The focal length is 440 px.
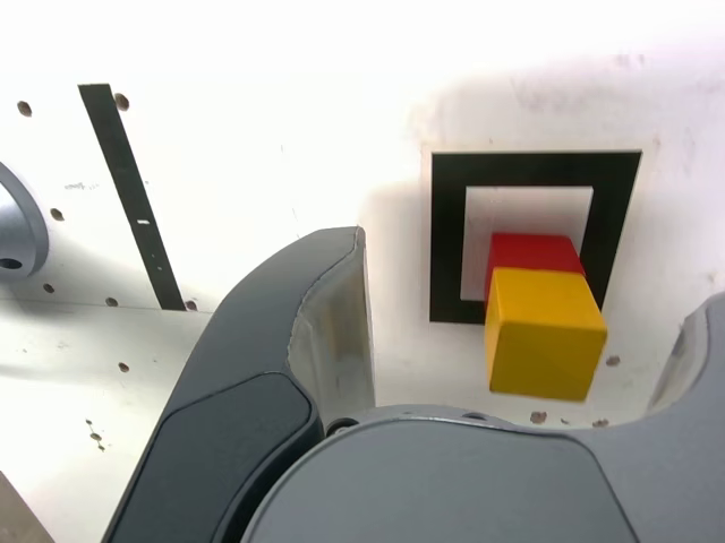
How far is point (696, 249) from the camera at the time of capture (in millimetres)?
223

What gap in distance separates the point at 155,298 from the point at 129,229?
0.053 metres

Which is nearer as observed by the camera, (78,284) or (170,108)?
(170,108)

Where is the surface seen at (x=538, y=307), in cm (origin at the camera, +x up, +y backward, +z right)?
(-1.4, -18.0, 7.3)

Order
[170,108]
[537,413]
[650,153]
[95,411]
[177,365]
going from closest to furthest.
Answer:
[650,153] < [170,108] < [537,413] < [177,365] < [95,411]

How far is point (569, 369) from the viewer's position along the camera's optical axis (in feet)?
0.584

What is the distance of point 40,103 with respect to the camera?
0.248 m

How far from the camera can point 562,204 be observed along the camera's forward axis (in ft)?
0.735

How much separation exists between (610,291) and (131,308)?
0.313 meters

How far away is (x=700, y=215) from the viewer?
0.214m

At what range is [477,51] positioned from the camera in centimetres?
19.6

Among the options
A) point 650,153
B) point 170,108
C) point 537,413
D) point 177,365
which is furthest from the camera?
point 177,365

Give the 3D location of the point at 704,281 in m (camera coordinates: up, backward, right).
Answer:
(-0.005, -0.230, 0.182)

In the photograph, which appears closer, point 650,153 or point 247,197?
point 650,153

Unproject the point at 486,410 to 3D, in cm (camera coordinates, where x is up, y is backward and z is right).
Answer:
(-9.6, -30.7, 8.9)

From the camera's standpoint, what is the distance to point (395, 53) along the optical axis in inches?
7.98

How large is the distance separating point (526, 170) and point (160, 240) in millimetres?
222

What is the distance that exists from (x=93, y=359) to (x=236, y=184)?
0.712 feet

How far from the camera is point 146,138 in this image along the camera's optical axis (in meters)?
0.247

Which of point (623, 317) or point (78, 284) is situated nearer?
point (623, 317)

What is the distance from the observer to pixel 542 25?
0.612ft

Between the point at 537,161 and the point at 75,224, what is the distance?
0.934 ft

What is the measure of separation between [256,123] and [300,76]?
0.035 metres
